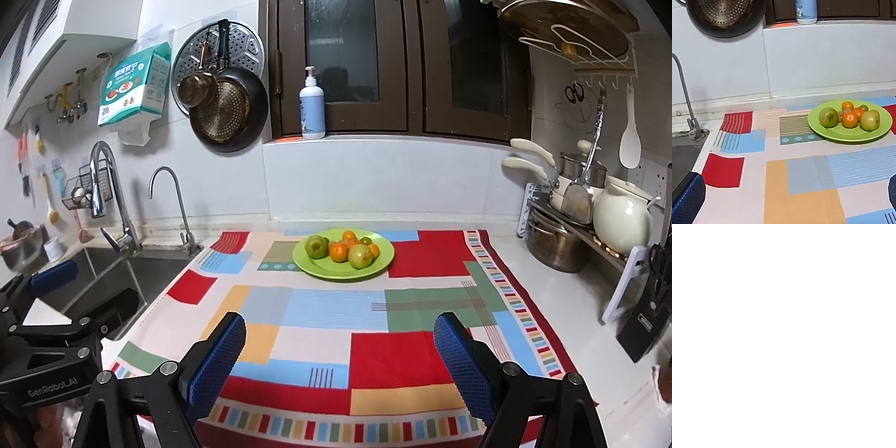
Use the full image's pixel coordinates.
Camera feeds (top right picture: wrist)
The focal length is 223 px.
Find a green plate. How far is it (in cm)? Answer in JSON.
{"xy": [883, 127], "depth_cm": 51.5}
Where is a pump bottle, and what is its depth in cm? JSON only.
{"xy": [805, 0], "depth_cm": 55.7}
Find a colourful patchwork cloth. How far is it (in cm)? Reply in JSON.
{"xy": [810, 190], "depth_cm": 37.6}
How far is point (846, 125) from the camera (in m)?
0.539
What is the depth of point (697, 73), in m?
0.612
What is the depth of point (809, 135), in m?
0.540
